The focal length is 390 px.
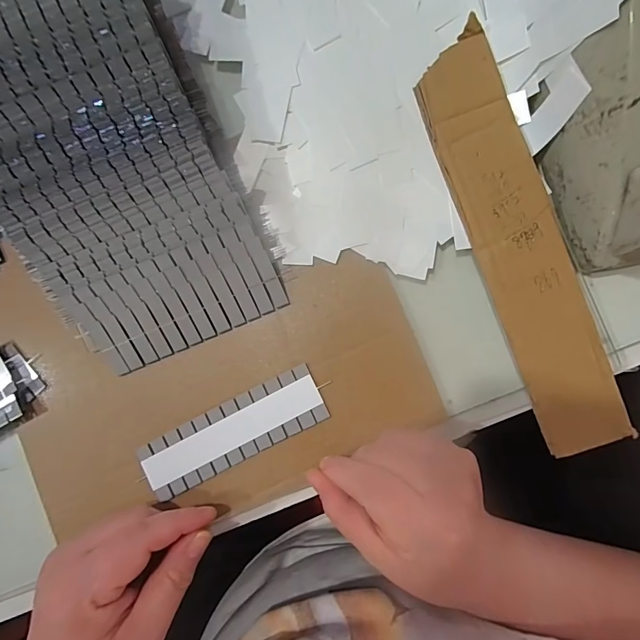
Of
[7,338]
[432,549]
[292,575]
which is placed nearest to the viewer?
[432,549]

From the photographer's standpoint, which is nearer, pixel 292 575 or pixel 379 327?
pixel 379 327

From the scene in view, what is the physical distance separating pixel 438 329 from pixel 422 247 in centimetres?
5.8

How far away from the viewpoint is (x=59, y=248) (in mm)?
234

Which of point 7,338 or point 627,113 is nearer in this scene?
point 627,113

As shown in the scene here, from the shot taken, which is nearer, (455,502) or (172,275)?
(455,502)

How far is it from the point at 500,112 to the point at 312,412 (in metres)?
0.232

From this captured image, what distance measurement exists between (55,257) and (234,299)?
0.351 ft

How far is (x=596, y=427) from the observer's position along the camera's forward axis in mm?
248

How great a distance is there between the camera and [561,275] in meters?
0.246

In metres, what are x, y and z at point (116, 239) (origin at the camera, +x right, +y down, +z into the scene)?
(-0.123, -0.049, 0.236)

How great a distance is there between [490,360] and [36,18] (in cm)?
34.2

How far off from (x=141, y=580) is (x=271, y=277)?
0.190m

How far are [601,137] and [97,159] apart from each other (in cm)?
28.4

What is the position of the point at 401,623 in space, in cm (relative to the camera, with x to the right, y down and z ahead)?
(4.9, 18.3, 23.5)

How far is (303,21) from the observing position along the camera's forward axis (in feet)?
0.885

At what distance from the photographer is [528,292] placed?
25.0 centimetres

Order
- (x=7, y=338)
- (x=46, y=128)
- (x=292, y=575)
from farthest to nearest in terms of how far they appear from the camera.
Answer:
(x=292, y=575) → (x=7, y=338) → (x=46, y=128)

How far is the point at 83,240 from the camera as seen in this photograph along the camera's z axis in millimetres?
233

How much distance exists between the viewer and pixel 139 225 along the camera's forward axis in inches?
9.22

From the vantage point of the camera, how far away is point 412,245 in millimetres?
265

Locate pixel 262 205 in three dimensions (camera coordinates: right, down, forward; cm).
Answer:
(-4.0, -7.8, 26.8)

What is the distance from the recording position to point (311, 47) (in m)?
0.267
